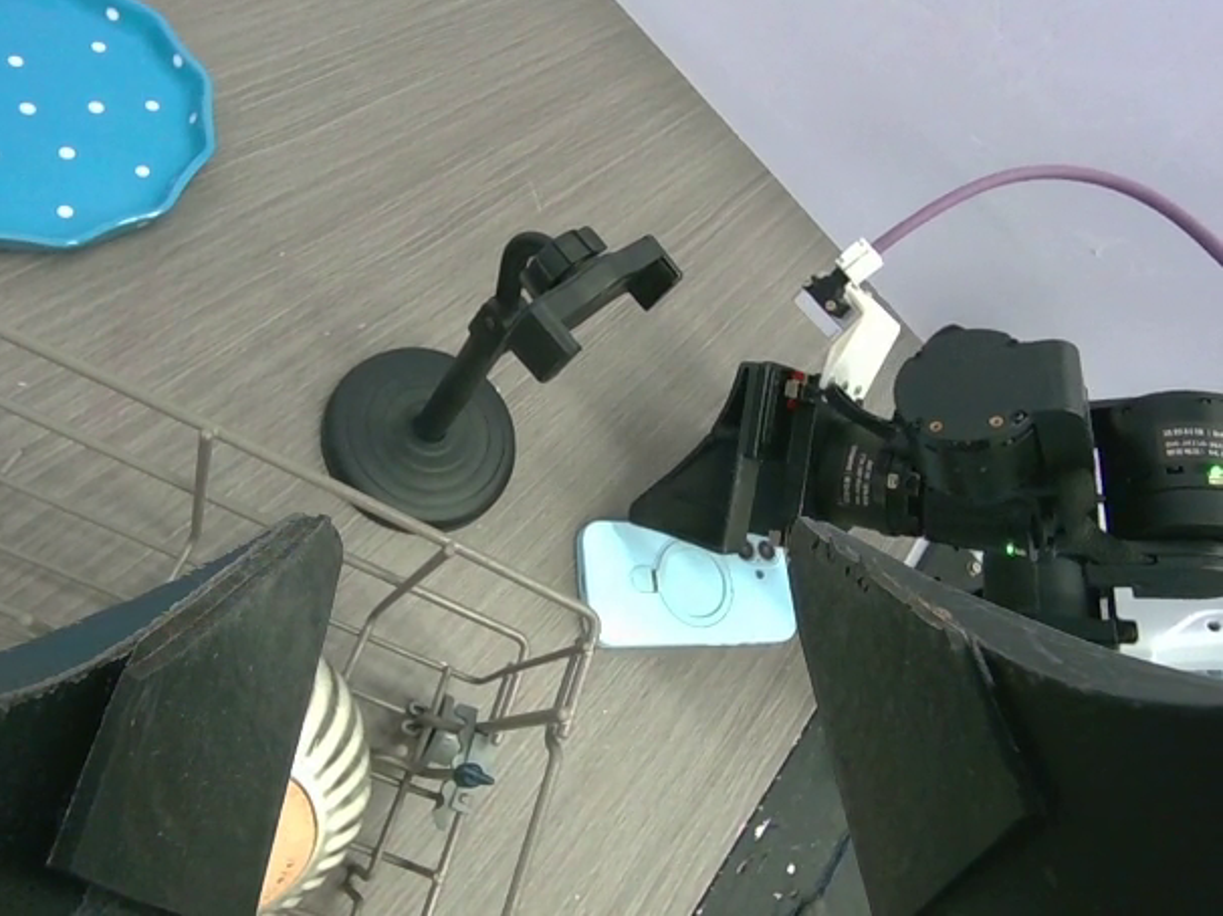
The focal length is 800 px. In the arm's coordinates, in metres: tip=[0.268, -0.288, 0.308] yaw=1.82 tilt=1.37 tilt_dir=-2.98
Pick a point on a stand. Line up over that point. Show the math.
Stand: at (418, 426)
Going straight down, the gripper lands at: (325, 723)
Error right in the picture ≈ 0.026 m
Error up in the picture ≈ 0.153 m
Picture right, in the arm's axes = (cos(yaw), sin(yaw)) = (cos(1.82), sin(1.82)) = (-0.247, 0.969)
Picture up, in the arm's axes = (-sin(yaw), cos(yaw)) = (-0.969, -0.247)
Move = error right * picture right + error up * picture up = 0.026 * (-0.247, 0.969) + 0.153 * (-0.969, -0.247) = (-0.155, -0.013) m
New position = tip + move = (0.268, -0.288) + (-0.155, -0.013) = (0.113, -0.301) m
Length of the move = sqrt((-0.155)^2 + (-0.013)^2) = 0.156 m
Lined up before moving (within 0.02 m)? 0.156 >= 0.02, so no
